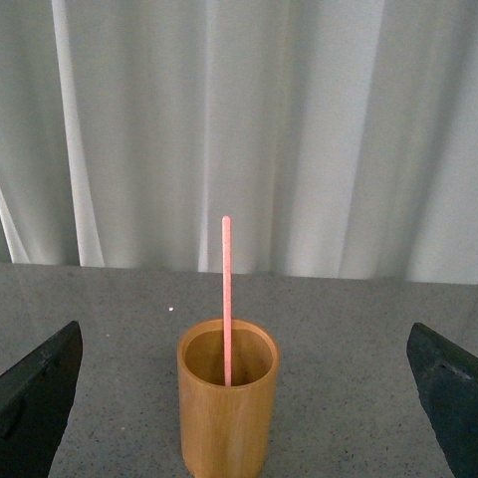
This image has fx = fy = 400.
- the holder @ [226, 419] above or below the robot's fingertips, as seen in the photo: below
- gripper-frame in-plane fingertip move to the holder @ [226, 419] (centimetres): right 1 / down 19
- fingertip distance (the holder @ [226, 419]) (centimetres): 23
